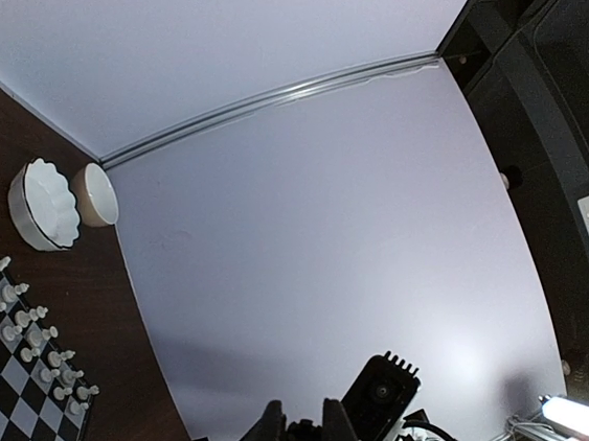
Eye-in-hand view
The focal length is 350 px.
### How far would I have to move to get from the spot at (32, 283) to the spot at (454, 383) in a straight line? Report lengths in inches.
33.8 in

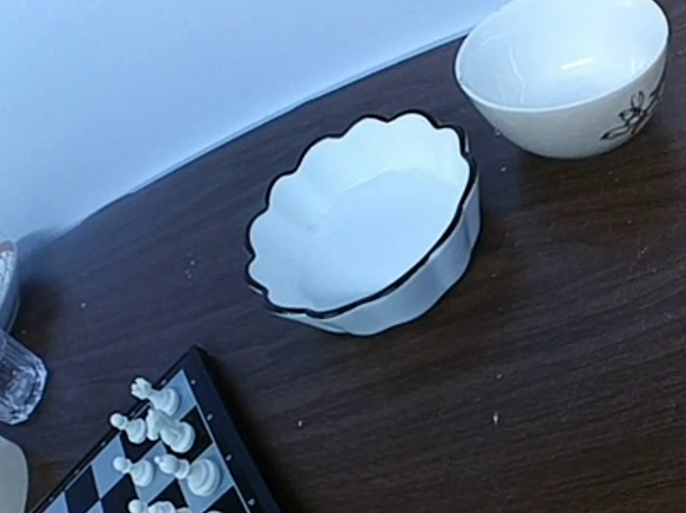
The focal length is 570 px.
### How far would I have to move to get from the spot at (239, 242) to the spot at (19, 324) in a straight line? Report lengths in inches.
12.7 in

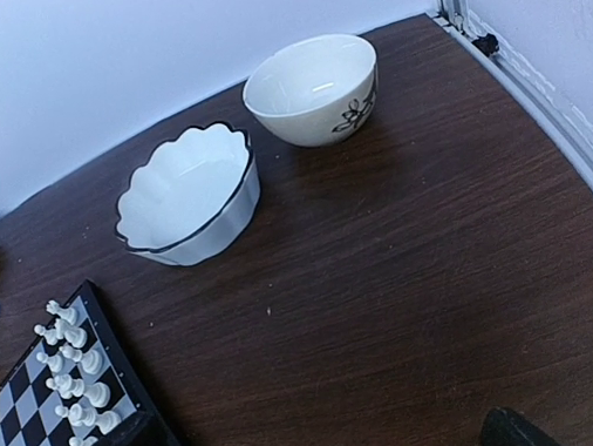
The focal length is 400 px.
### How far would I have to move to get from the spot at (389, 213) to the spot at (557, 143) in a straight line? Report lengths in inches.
5.9 in

